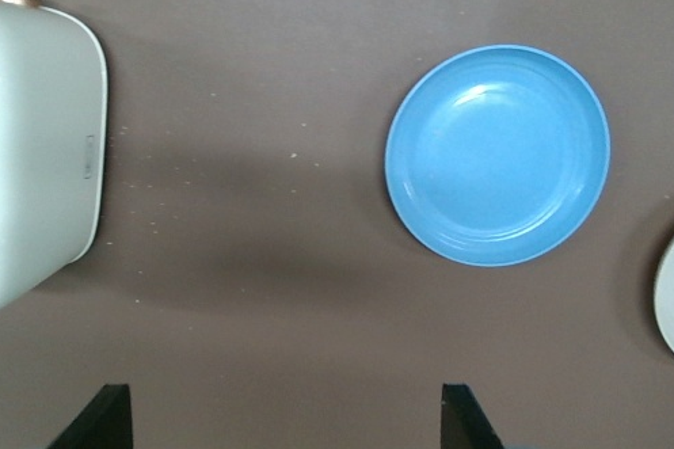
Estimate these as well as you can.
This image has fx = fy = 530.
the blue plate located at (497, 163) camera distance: 48.4 centimeters
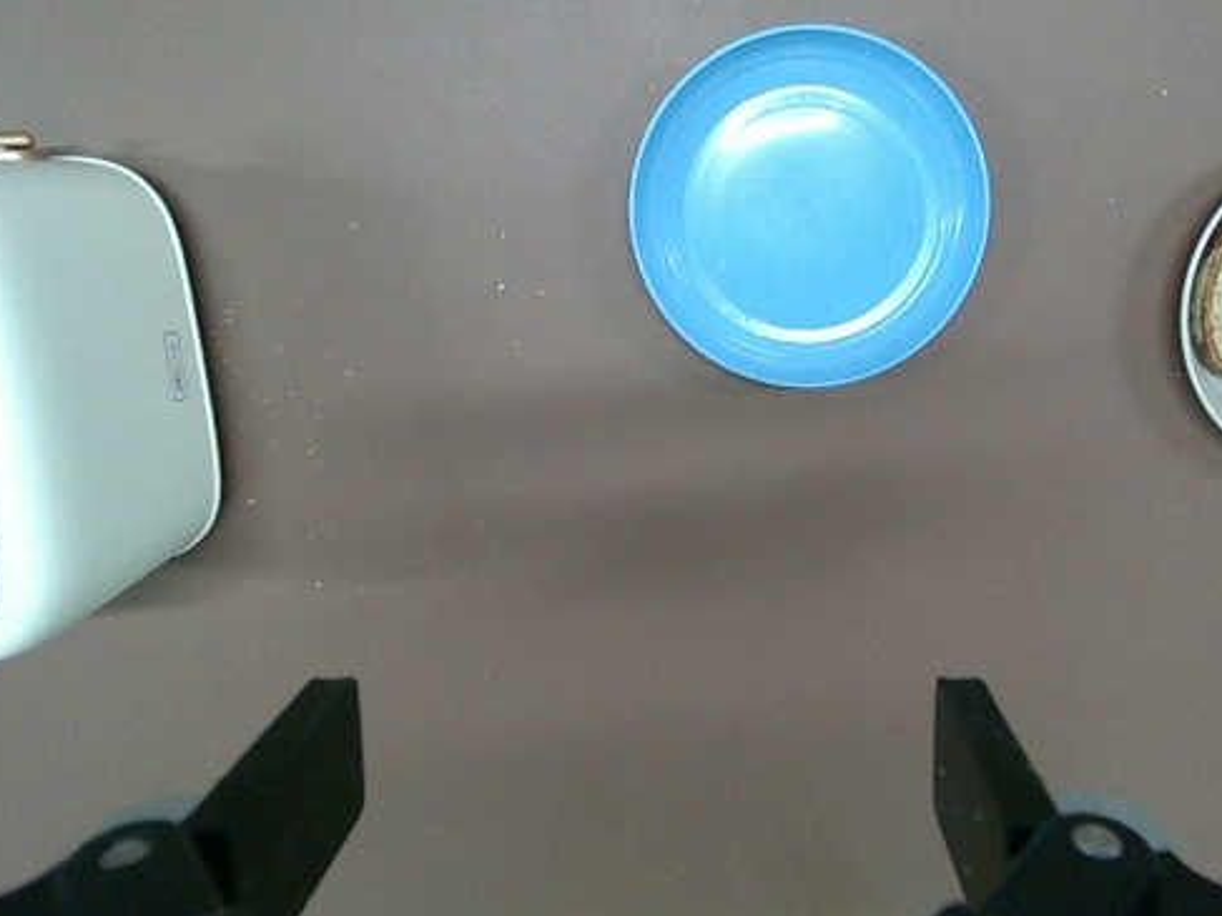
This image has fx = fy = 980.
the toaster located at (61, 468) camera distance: 42.5 centimeters
